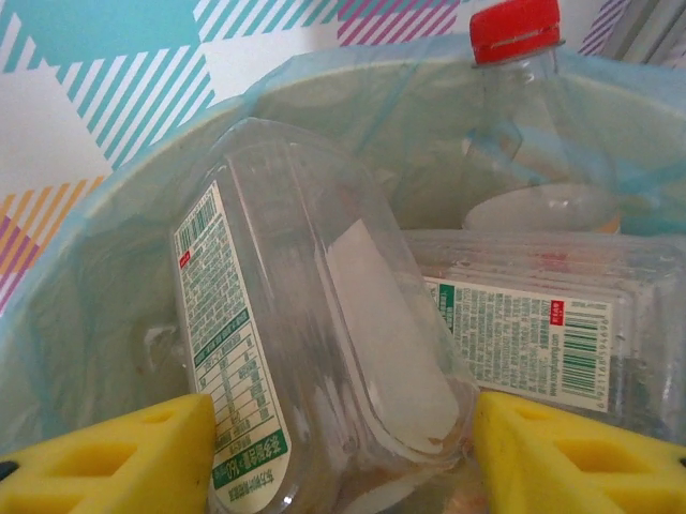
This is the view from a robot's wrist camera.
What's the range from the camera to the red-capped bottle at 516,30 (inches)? Its depth is about 5.7 inches.
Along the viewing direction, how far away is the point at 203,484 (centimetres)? The point at 203,484 sits about 8.6 centimetres away.
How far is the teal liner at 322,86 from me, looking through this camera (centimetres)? Roughly 16.4 centimetres.
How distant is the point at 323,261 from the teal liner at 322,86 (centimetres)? They're about 9.0 centimetres apart.
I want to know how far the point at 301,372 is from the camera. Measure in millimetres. Approximately 88 millimetres.
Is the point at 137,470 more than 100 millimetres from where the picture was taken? no
